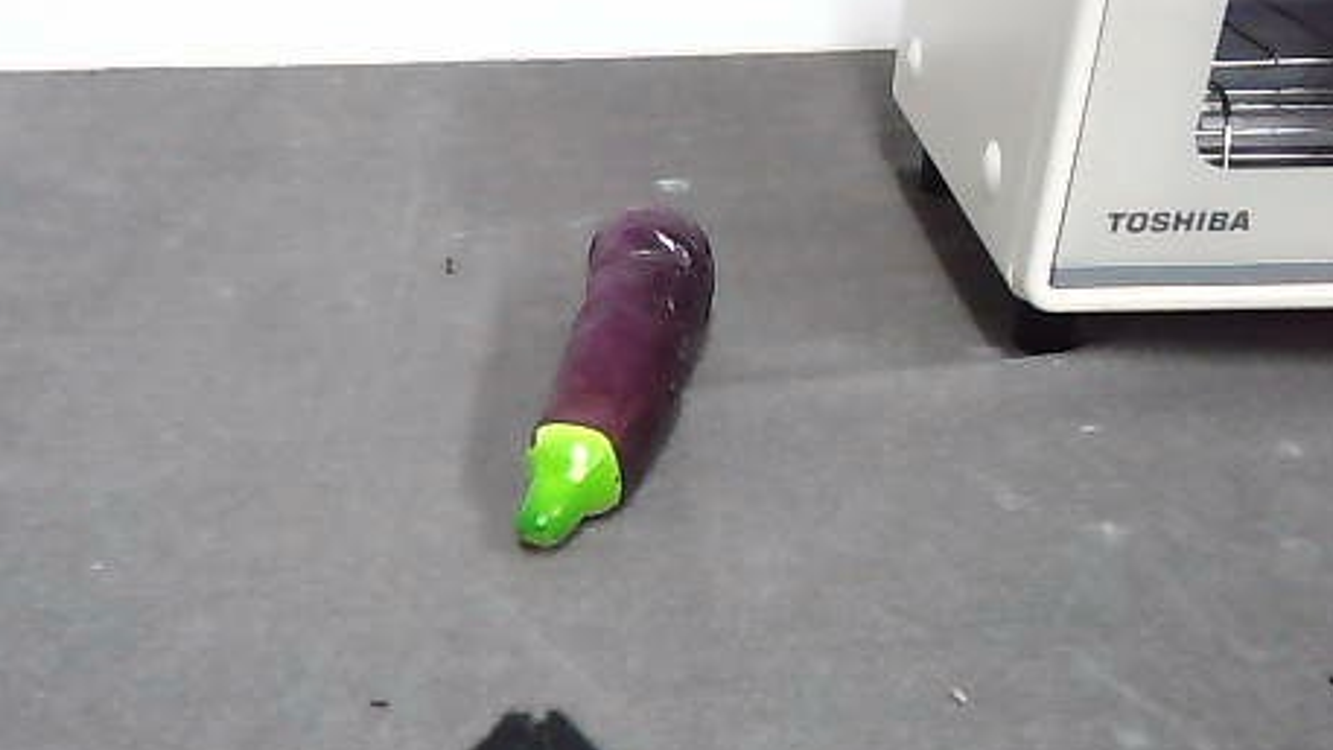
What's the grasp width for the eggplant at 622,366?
approx. 3.8 centimeters

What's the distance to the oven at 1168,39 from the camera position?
approx. 36.3 centimeters

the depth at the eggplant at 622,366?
approx. 38.1 centimeters

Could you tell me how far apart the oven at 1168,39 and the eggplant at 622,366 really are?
approx. 17.2 centimeters

